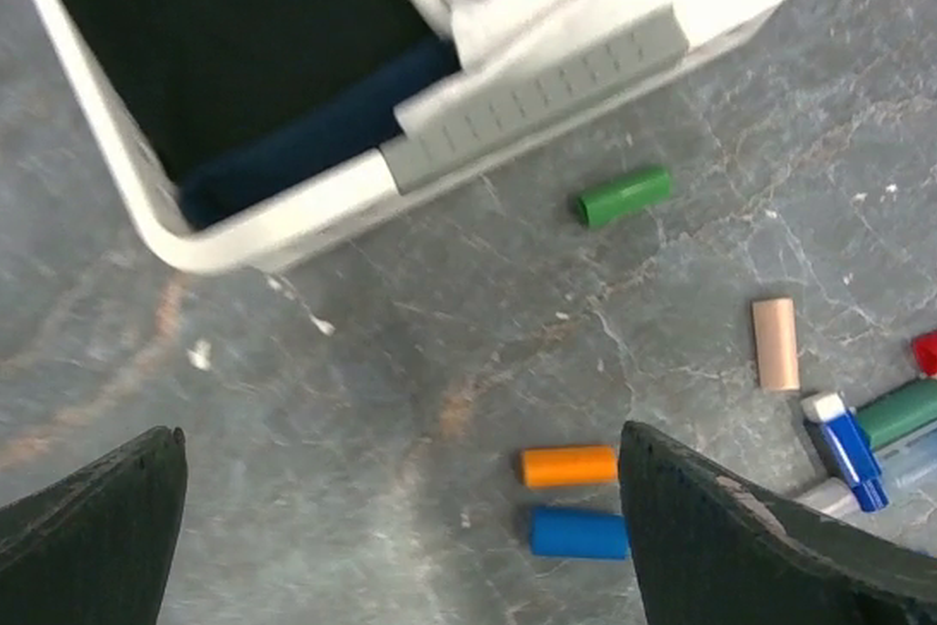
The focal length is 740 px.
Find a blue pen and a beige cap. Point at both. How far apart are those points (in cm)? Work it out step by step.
Blue pen: at (824, 407), depth ≈ 24.0 cm
Beige cap: at (774, 321), depth ≈ 24.5 cm
Gap across the image ≈ 3.1 cm
Depth gap = 24.5 - 24.0 = 0.5 cm
Distance = sqrt(gap across the image^2 + depth gap^2) = sqrt(3.1^2 + 0.5^2) = 3.1 cm
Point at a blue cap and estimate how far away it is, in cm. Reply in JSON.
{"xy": [572, 533], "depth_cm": 24.6}
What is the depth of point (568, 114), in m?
0.19
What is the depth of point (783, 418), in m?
0.25
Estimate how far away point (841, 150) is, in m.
0.25
